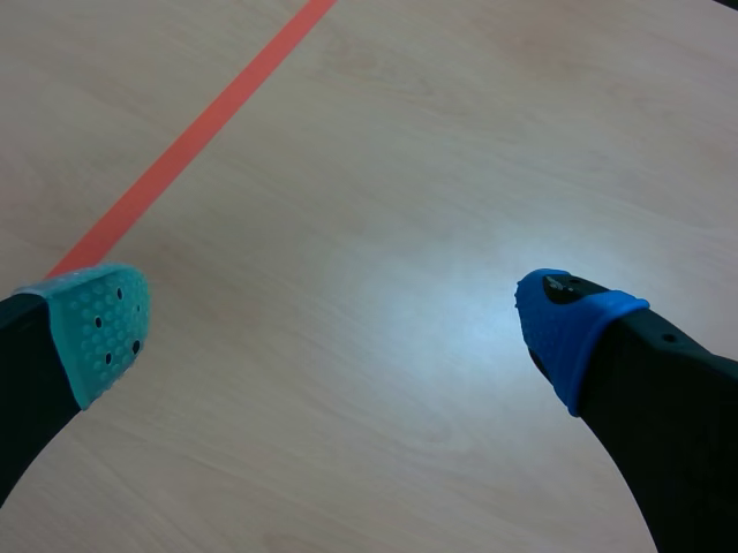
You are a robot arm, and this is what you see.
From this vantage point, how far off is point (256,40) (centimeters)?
roughly 37.7 centimeters

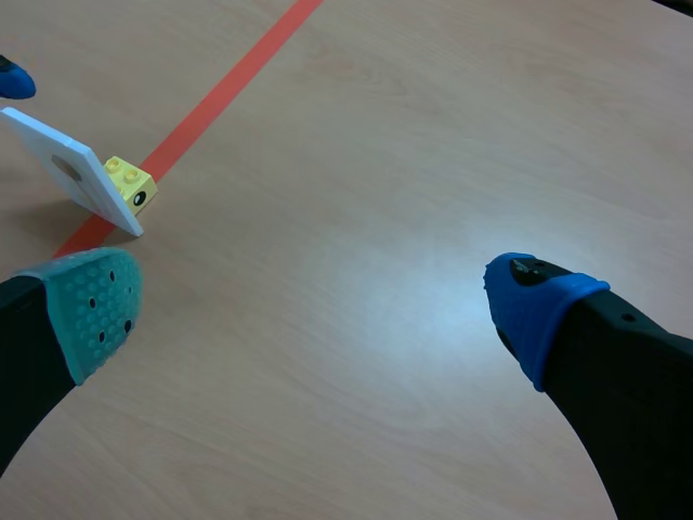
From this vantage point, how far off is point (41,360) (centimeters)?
roughly 7.8 centimeters

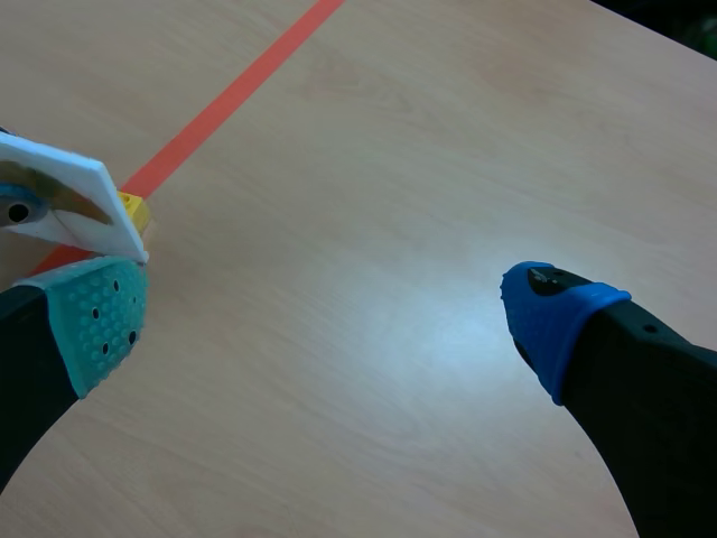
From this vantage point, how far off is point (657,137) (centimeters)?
roughly 42.8 centimeters

